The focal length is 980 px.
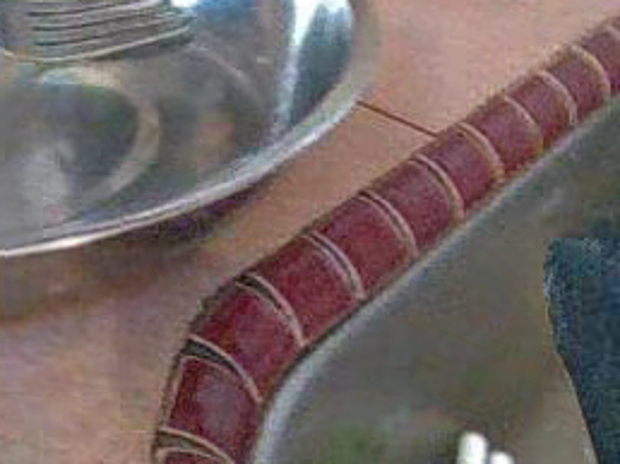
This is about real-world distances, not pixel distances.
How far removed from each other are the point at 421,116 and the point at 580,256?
0.149 m

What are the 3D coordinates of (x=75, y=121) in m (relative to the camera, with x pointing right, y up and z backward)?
(-0.058, 0.028, -0.233)

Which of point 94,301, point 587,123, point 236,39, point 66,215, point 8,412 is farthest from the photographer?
point 587,123

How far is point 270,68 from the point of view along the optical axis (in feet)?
0.742

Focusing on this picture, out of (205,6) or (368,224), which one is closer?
(368,224)

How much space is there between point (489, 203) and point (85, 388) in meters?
0.116

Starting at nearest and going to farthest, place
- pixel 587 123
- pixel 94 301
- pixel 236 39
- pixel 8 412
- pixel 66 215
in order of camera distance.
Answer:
pixel 8 412 → pixel 94 301 → pixel 66 215 → pixel 236 39 → pixel 587 123

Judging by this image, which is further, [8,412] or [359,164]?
[359,164]

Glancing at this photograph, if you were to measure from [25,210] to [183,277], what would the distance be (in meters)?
0.046

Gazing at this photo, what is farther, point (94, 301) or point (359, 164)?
point (359, 164)

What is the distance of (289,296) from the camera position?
0.192m

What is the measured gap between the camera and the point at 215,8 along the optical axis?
249 mm

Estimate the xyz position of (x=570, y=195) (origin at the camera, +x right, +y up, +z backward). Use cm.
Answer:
(7.0, 1.0, -27.9)

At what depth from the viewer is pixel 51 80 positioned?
24.2 centimetres

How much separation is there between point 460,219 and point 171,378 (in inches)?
3.56

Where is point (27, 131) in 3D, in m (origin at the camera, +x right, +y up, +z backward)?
(-0.070, 0.025, -0.229)

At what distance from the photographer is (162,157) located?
0.221 meters

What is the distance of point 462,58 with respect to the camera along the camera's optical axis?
27.2 cm

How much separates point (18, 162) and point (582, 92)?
0.153 meters

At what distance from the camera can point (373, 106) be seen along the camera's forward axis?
0.811 ft

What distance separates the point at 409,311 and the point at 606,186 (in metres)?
0.106

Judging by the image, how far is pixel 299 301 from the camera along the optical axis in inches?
7.56

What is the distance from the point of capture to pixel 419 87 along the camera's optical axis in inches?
10.12
